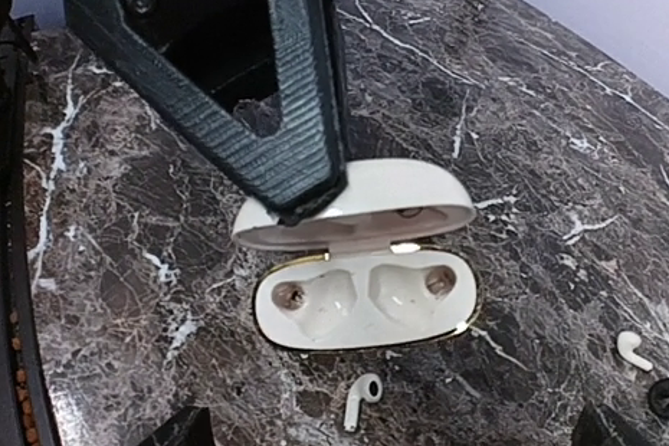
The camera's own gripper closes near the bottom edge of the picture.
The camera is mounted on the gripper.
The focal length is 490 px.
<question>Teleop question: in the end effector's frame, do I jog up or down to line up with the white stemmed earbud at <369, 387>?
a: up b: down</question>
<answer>b: down</answer>
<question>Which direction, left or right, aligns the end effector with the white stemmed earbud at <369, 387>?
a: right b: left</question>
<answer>b: left</answer>
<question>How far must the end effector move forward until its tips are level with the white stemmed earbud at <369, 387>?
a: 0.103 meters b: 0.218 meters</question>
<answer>a: 0.103 meters</answer>
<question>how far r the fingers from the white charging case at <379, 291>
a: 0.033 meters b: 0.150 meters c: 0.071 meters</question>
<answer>a: 0.033 meters</answer>
